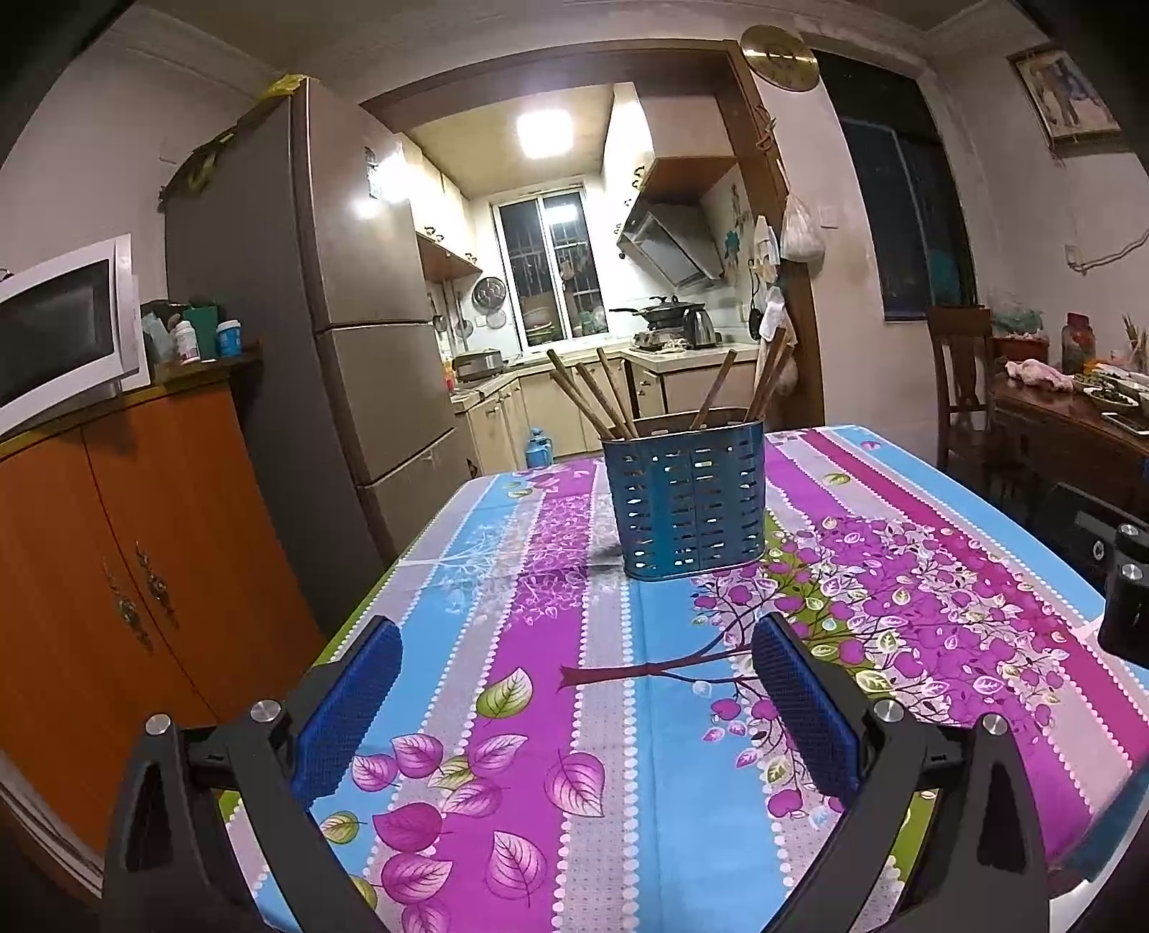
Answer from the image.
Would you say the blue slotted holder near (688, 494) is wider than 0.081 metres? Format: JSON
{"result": true}
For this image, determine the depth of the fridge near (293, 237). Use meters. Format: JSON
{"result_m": 0.710}
